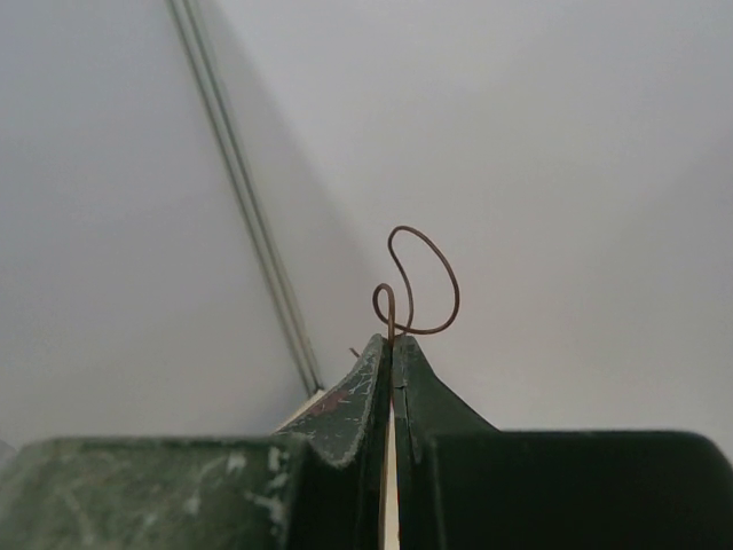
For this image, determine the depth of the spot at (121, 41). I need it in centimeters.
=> 73.3cm
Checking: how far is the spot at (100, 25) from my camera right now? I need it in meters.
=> 0.709m
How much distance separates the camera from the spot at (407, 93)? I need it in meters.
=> 0.633m
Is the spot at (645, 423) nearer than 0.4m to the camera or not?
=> no
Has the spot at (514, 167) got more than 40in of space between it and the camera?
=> no
